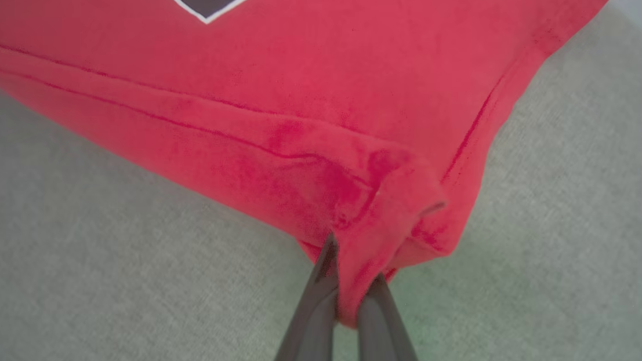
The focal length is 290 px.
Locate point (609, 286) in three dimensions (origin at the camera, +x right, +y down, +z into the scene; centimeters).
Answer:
(15.3, 5.6, 13.5)

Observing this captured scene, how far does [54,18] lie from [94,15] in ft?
0.072

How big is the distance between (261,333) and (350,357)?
0.139 ft

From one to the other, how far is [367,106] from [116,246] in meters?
0.135

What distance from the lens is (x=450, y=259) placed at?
13.5 cm

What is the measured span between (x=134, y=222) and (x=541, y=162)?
8.26 inches

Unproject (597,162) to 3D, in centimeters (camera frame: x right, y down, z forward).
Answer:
(15.7, -1.0, 14.9)

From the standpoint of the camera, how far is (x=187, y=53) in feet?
0.462

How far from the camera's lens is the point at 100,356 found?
0.134 meters

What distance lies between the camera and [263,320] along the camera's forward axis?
0.431 ft

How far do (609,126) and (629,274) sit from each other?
0.281 ft

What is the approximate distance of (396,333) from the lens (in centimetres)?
6.0

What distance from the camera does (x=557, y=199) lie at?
0.142m

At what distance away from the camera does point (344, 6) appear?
14.3 cm

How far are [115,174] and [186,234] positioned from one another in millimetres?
46

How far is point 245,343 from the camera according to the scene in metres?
0.131

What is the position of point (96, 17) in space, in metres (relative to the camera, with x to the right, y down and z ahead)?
(-0.111, -0.081, 0.145)

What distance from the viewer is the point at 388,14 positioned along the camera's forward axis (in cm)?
14.2
